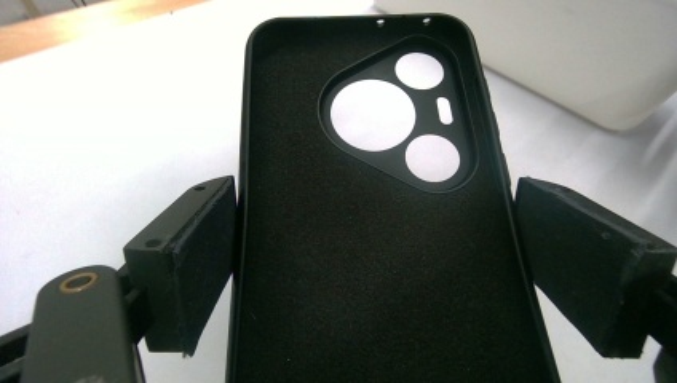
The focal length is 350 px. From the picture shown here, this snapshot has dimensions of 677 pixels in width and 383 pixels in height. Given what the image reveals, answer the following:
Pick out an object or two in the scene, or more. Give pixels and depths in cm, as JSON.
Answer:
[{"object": "phone case", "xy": [360, 264], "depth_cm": 9.2}]

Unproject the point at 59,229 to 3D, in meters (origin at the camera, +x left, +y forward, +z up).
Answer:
(0.149, 0.183, -0.020)

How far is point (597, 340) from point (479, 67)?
0.259ft

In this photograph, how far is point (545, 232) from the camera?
0.08 m

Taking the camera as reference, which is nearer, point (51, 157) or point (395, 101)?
point (51, 157)

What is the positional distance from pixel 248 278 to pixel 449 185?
0.06 meters

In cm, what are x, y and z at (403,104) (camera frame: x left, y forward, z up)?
(-5.0, 27.0, 6.8)

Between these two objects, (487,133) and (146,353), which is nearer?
(487,133)

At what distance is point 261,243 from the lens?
0.10 m

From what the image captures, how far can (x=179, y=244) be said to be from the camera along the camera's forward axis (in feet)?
0.21

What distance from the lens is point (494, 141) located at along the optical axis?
99 mm

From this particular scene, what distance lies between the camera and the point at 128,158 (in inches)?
8.51

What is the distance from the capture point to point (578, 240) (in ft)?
0.24

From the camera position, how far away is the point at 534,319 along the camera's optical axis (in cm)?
8.6

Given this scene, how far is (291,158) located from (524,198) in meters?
0.07

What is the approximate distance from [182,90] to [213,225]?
0.718ft

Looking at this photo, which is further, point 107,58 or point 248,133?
point 107,58

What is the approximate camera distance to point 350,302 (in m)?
0.09
